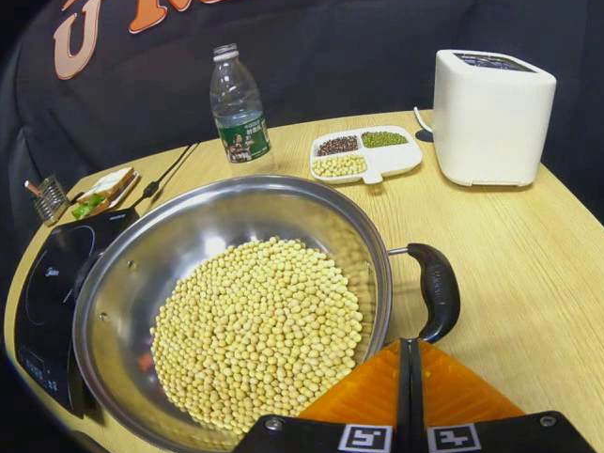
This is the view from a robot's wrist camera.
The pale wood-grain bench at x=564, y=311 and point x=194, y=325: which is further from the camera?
The farther one is point x=194, y=325.
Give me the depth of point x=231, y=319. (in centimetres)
Its depth is about 23.9 centimetres.
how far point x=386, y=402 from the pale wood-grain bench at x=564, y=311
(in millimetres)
About 191 millimetres apart.
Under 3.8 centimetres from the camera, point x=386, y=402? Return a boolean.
False
